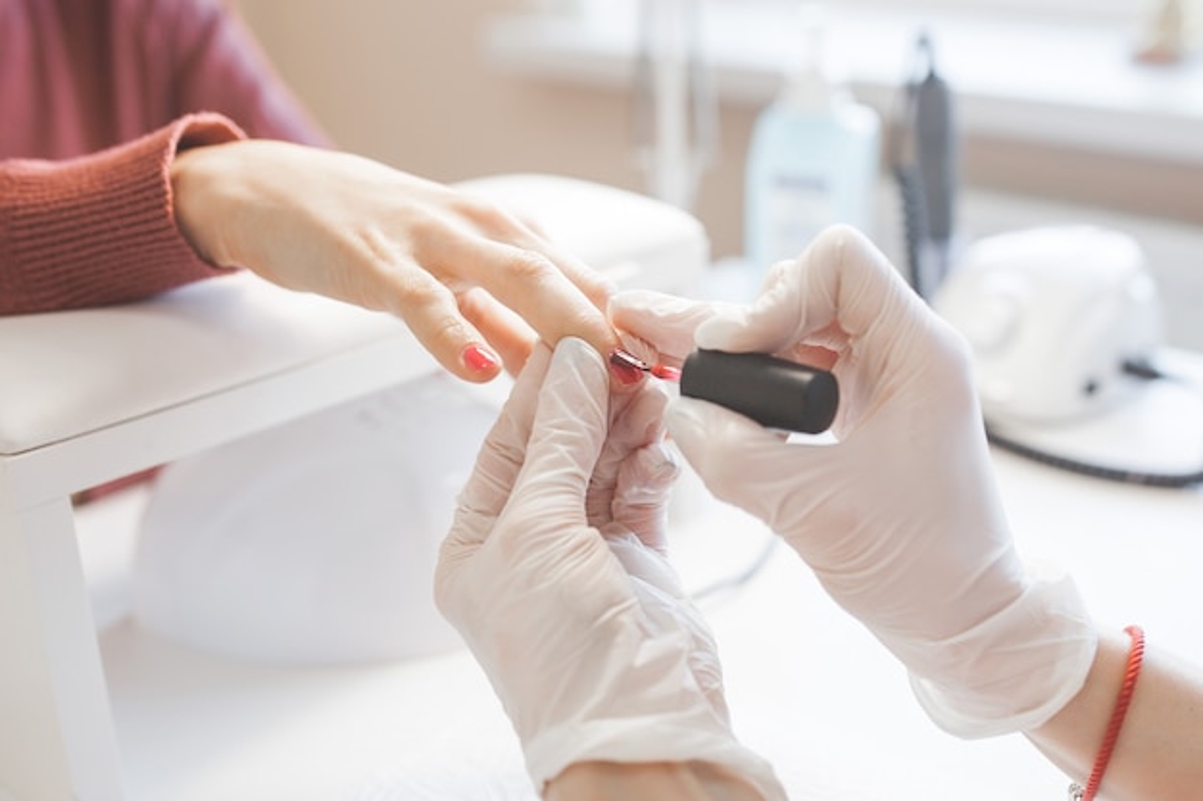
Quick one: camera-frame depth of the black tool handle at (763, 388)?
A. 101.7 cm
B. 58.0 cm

B.

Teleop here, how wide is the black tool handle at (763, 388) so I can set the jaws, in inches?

0.8 in.

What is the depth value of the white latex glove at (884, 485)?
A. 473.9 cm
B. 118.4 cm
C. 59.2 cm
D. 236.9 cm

C.

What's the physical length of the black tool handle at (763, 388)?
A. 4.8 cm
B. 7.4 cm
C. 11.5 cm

A.

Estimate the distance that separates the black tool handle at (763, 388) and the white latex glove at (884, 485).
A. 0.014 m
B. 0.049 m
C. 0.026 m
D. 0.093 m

B.

